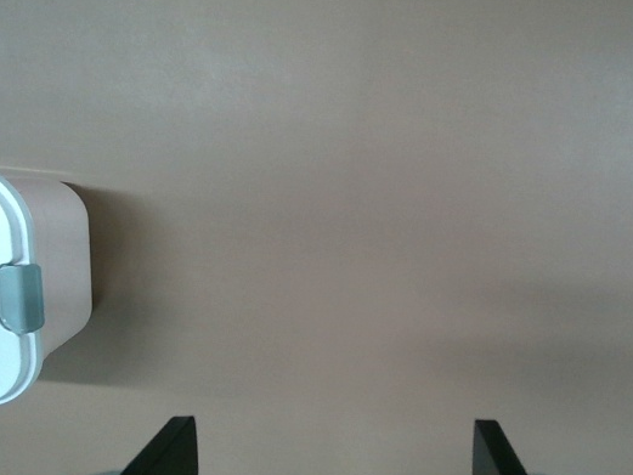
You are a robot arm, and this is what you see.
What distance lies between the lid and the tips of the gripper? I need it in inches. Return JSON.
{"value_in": 16.1}
